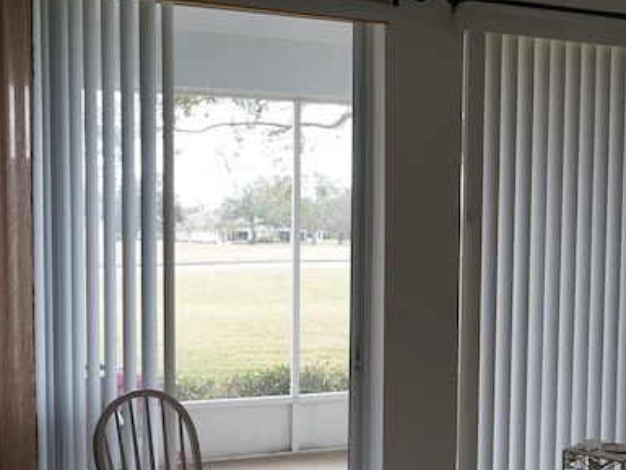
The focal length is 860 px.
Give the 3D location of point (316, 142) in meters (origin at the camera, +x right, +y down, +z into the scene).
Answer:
(0.01, -0.41, 3.85)

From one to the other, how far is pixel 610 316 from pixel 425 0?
154cm

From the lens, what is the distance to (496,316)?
3460mm

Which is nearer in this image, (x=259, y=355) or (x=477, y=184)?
(x=477, y=184)

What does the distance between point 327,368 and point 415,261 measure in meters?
0.99

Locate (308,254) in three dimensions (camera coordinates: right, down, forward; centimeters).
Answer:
(-2, 9, 410)

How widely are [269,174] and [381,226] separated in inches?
37.6

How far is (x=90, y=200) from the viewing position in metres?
2.91

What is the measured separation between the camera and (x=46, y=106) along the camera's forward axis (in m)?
2.87

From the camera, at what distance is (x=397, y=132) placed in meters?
3.29

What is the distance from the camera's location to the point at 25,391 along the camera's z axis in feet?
8.94

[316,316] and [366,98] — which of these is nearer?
[366,98]

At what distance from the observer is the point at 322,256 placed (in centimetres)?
398

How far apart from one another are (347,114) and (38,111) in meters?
1.30

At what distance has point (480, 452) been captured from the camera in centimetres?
346

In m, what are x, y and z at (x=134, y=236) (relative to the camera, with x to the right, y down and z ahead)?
(-0.62, 0.01, 2.98)

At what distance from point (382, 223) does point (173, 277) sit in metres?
0.82

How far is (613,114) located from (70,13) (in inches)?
87.5

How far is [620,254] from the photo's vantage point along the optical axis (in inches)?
144

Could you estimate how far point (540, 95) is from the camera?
351 centimetres
